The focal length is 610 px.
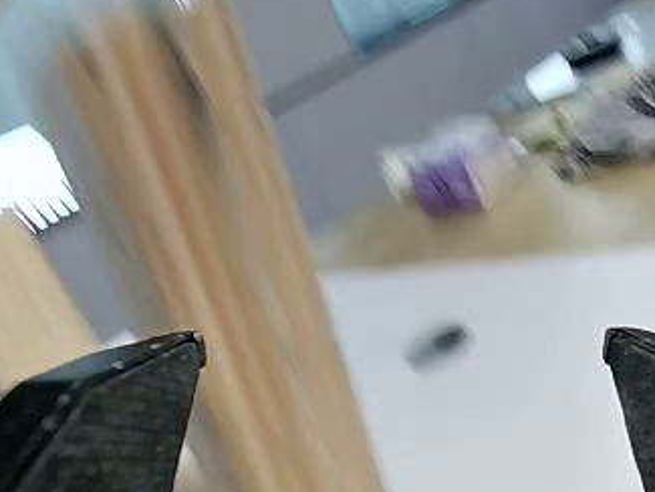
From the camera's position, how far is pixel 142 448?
80mm

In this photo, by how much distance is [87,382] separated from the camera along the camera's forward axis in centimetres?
7.2

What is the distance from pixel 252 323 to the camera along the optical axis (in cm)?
12.2

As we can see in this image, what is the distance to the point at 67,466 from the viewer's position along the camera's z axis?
64 millimetres

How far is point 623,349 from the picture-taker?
0.09m

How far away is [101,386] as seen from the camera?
72 mm
